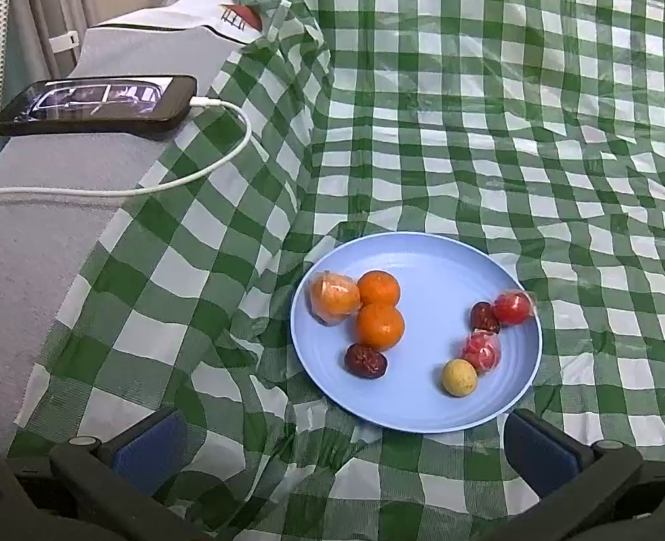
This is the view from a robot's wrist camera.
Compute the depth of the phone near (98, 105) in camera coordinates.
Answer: About 0.333 m
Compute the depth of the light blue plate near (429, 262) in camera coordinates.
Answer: About 0.441 m
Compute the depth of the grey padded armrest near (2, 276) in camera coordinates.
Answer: About 0.226 m
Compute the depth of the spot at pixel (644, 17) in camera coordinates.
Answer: About 0.566 m
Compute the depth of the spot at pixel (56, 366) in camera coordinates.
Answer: About 0.207 m
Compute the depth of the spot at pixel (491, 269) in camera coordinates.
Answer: About 0.421 m
